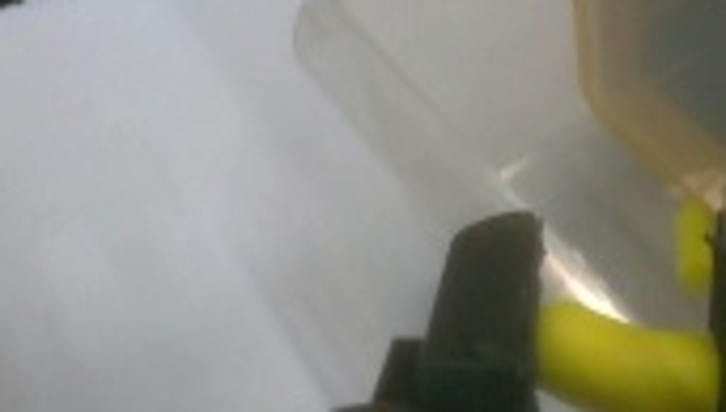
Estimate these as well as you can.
So how far away from us is pixel [57, 367] in this picture?
0.289 metres or so.
So how far away from us is pixel [27, 380] in this picture?
0.289 metres or so.
So how far away from us is pixel [167, 40] in this picture?
0.378 metres or so.
So how far away from us is pixel [409, 206] in this picture?
0.298 metres or so.
So how far away from us is pixel [329, 371] in this picture?
0.266 metres or so.
